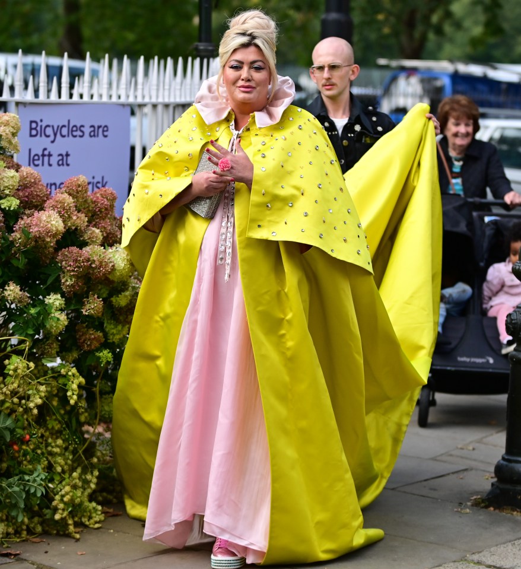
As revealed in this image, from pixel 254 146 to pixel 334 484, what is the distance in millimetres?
1432

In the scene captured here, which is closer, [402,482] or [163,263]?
[163,263]

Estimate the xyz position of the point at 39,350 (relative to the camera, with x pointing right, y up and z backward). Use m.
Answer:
(-0.99, -0.29, -8.95)

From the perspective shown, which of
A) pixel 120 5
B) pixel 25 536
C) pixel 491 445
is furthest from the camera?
pixel 120 5

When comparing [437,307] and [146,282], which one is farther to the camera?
[437,307]

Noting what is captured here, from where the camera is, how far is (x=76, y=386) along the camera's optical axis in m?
8.76

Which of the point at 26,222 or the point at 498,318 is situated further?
the point at 498,318

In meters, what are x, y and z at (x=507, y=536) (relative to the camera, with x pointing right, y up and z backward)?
(1.12, -1.14, -9.10)

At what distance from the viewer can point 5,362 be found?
8.67 metres

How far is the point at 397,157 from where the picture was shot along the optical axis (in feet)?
33.9

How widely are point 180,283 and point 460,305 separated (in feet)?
17.5

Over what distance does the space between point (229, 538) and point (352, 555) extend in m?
0.68

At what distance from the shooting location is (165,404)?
28.8 ft

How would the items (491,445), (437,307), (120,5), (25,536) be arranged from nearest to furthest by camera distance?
(25,536) → (437,307) → (491,445) → (120,5)

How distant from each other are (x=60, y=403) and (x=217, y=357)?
3.12ft

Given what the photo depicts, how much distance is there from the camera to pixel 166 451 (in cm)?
839

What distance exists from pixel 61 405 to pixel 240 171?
1.62m

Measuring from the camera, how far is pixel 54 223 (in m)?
8.69

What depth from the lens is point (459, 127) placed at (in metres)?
14.0

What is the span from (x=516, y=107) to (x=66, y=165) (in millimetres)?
35203

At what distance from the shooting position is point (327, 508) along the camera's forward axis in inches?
324

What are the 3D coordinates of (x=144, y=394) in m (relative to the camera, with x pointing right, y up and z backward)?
(-0.51, -0.49, -8.88)

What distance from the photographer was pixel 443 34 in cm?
4644
